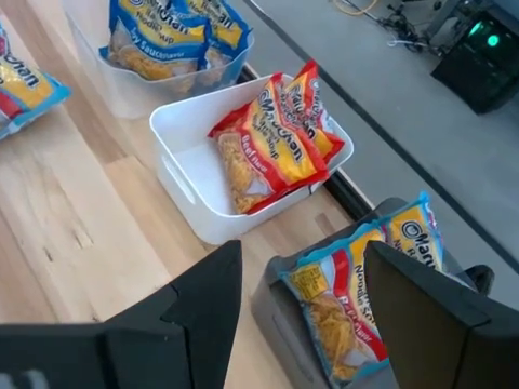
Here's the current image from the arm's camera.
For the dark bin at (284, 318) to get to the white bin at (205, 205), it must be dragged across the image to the left.
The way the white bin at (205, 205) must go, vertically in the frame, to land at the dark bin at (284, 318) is down.
